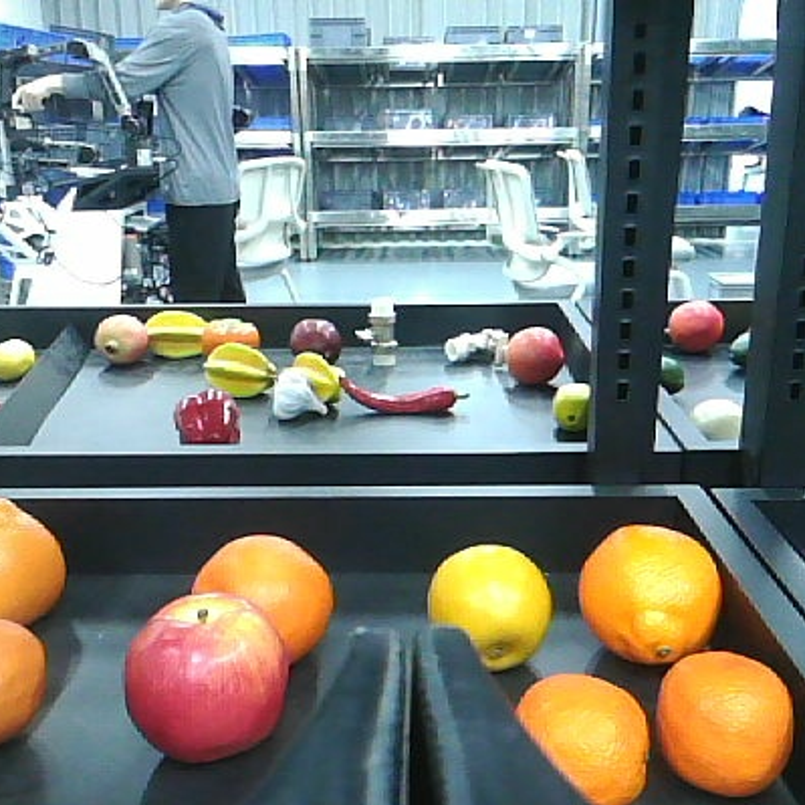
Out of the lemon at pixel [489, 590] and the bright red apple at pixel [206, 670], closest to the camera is the bright red apple.
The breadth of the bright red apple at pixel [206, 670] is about 9 centimeters.
